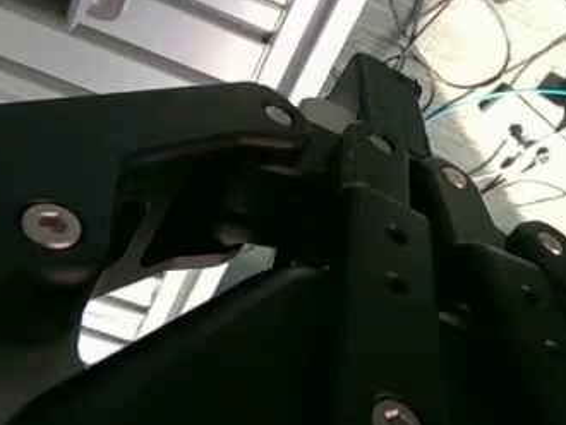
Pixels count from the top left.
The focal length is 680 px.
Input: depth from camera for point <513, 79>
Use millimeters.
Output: 1285 mm
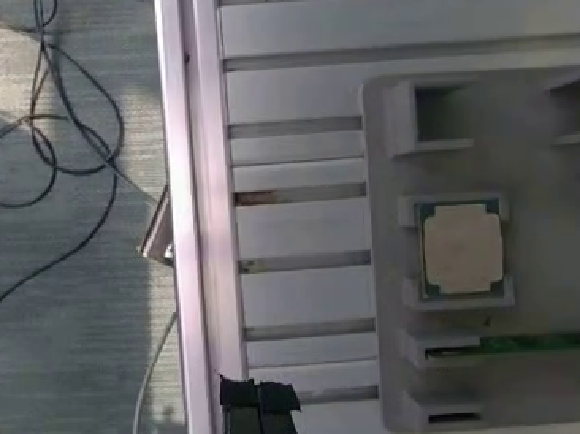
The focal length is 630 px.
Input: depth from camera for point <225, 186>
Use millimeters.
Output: 367 mm
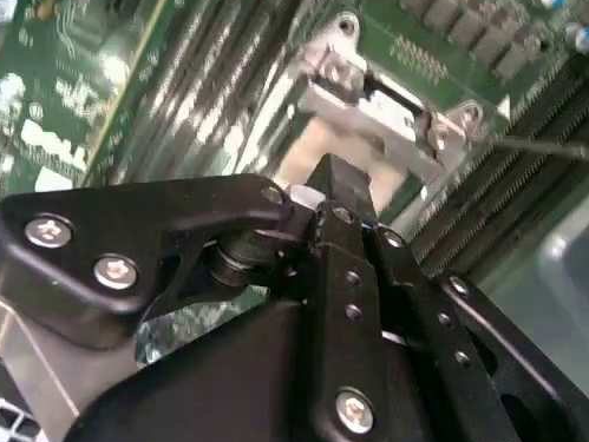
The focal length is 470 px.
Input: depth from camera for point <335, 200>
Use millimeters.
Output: 138 mm
